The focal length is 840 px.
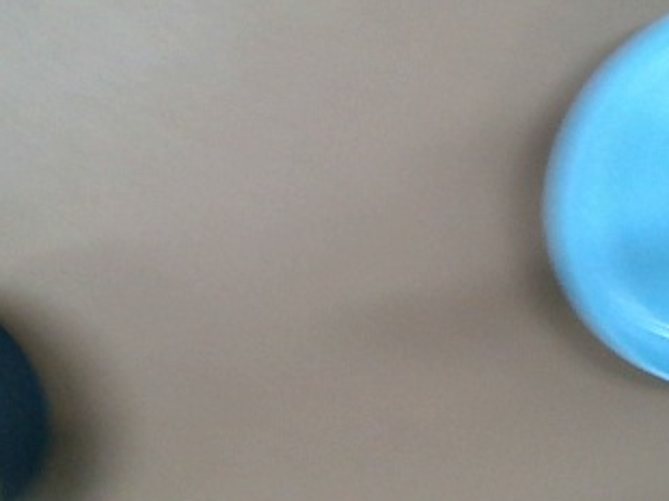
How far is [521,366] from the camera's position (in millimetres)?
460

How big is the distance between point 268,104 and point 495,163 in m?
0.122

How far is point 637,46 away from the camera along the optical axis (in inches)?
16.04

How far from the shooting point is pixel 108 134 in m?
0.450

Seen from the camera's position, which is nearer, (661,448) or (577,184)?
(577,184)

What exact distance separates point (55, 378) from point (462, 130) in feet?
0.894

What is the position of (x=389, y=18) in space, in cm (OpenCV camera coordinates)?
(2.8, -11.8, 42.6)

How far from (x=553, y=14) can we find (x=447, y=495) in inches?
10.61

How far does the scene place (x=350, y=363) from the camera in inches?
18.42

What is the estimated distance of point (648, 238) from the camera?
431 mm

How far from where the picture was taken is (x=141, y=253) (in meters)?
0.463

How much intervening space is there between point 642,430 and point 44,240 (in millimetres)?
349

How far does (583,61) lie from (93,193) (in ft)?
0.878

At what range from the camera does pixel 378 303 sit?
1.505 ft

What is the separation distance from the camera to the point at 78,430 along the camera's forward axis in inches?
19.30

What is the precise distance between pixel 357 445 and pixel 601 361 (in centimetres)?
14.3

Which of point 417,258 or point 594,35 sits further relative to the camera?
point 417,258

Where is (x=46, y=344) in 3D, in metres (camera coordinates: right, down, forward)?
(-0.168, 0.055, 0.480)

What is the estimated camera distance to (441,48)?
0.427 m

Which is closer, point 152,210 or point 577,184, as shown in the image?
point 577,184

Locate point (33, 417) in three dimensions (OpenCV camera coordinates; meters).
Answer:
(-0.170, 0.094, 0.464)
